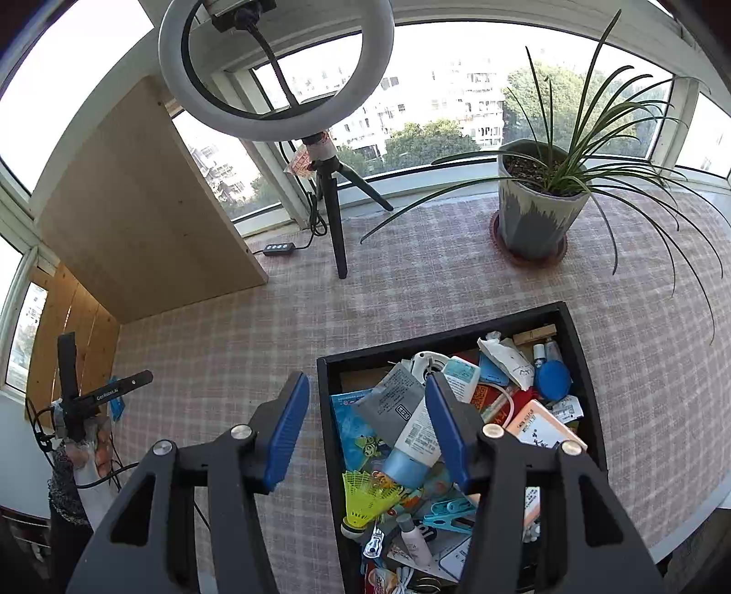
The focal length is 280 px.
The range from the camera to the spot at (255, 99) is 12 inches.
The range from the camera to the spot at (313, 469) is 13 inches.
The range from the camera to the spot at (131, 315) is 22 inches.
The range from the camera to the spot at (469, 125) is 16 inches.
The range from the camera to the spot at (217, 221) is 15 inches.
The range from the camera to the spot at (414, 288) is 16 inches.
The distance of the spot at (255, 99) from the spot at (469, 125) is about 14 inches.
The spot at (485, 504) lies at roughly 2 inches from the camera.
